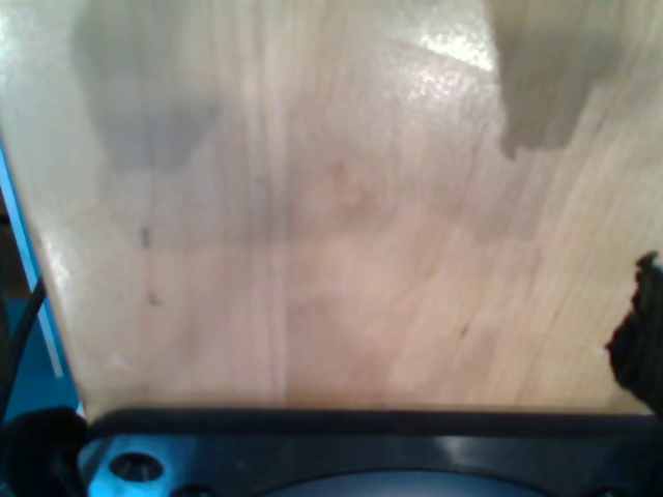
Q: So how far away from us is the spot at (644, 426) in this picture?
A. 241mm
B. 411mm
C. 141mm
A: C
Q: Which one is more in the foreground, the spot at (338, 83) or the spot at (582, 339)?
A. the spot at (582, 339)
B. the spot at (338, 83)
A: B
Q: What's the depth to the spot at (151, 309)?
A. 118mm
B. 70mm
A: A
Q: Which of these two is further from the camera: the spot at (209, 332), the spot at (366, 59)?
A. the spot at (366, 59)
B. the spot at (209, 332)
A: B
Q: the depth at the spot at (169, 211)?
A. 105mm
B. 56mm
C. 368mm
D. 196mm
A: A
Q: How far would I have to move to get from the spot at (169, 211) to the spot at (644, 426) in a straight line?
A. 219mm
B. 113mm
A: B
